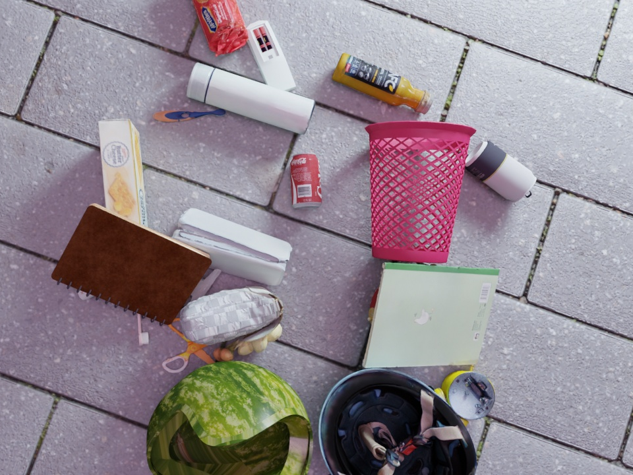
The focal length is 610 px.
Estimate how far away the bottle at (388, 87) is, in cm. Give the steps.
Edges: (336, 65), (431, 106)
Actual size parallel to the image plane ≈ 19.0 cm
Size in the image = sqrt((431 - 336)^2 + (106 - 65)^2) = 103 px
Depth = focal length * actual size / size in the image = 610 * 19.0 / 103 = 112.5 cm
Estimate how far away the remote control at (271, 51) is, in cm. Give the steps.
Edges: (257, 21), (287, 91)
Actual size parallel to the image plane ≈ 14.3 cm
Size in the image = sqrt((287 - 257)^2 + (91 - 21)^2) = 76 px
Depth = focal length * actual size / size in the image = 610 * 14.3 / 76 = 114.8 cm
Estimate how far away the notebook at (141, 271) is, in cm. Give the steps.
Edges: (68, 241), (190, 296)
Actual size parallel to the image plane ≈ 22.6 cm
Size in the image = sqrt((190 - 68)^2 + (296 - 241)^2) = 134 px
Depth = focal length * actual size / size in the image = 610 * 22.6 / 134 = 102.9 cm
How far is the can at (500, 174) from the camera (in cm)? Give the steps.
Edges: (472, 152), (530, 194)
Actual size parallel to the image plane ≈ 13.1 cm
Size in the image = sqrt((530 - 472)^2 + (194 - 152)^2) = 72 px
Depth = focal length * actual size / size in the image = 610 * 13.1 / 72 = 111.0 cm
